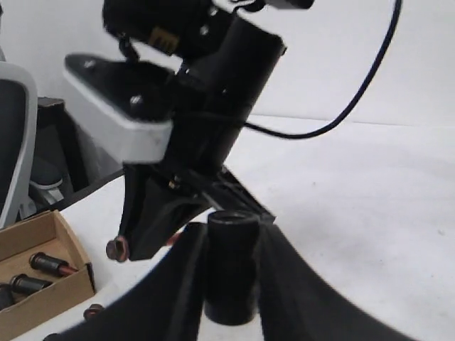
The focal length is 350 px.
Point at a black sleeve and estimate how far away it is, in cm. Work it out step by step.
Position in the image: (231, 259)
Opposite edges: (229, 325), (234, 212)
Span in pixels = sqrt((234 - 229)^2 + (325 - 212)^2) = 113 px
Actual span: about 3.4 cm
Distance = focal length * actual span / span in pixels = 350 * 3.4 / 113 = 10.5 cm
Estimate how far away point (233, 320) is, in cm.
10.6
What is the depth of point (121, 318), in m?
0.064
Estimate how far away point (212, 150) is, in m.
0.226
